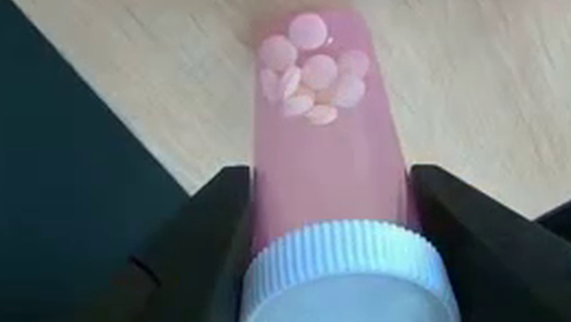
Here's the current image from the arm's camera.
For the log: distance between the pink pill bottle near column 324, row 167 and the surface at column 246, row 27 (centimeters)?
~4.6 cm
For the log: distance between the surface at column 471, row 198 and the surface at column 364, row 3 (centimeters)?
~5.5 cm
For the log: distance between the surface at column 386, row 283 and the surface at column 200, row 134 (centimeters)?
~7.6 cm
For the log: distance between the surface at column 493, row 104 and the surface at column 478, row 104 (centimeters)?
~0.4 cm
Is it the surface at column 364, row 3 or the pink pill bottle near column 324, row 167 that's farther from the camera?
the surface at column 364, row 3
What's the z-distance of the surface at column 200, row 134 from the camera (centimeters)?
~14.7 cm
